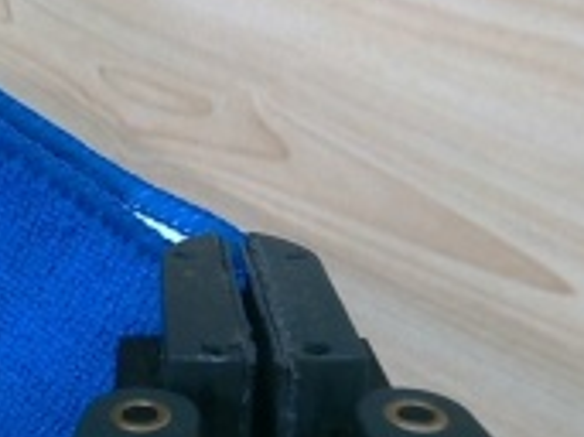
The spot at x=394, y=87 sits 8 inches from the camera.
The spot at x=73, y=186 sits 5 inches from the camera.
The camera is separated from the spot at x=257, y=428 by 3 inches.
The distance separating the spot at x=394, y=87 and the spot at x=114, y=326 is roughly 5 inches.
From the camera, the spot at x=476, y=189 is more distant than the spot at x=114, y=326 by 3 inches.
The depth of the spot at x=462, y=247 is 7 inches.
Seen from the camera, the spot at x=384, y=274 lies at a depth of 7 inches.
